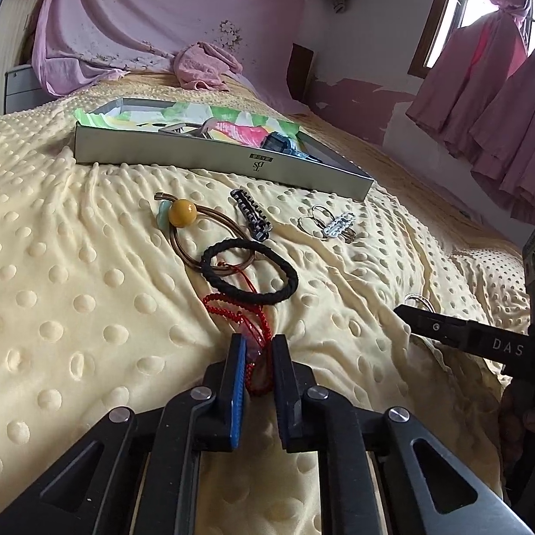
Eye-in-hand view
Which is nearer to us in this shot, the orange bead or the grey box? The orange bead
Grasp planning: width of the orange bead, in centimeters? About 2 cm
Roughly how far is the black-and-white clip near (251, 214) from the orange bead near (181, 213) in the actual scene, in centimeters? About 6 cm
